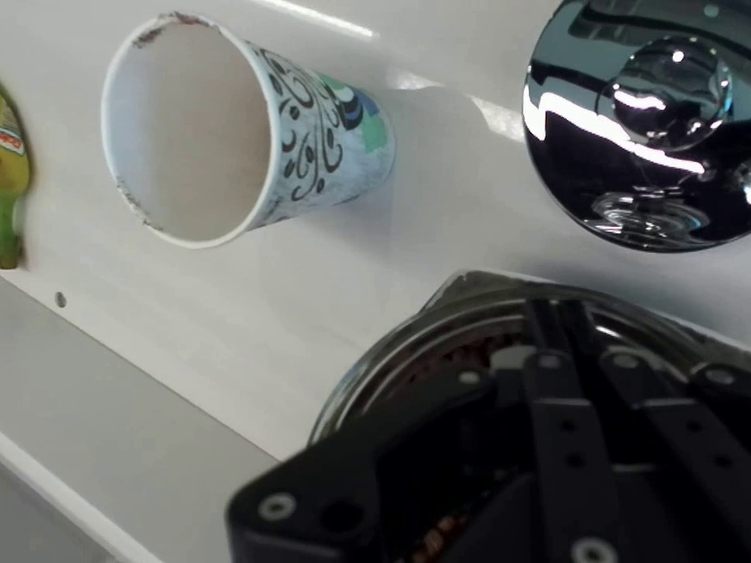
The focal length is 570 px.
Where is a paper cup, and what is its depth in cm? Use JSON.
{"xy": [246, 141], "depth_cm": 27.3}
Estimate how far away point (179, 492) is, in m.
0.35
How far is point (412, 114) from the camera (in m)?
0.31
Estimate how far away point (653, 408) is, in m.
0.10
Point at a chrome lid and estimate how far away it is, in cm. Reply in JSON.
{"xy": [688, 95], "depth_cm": 24.1}
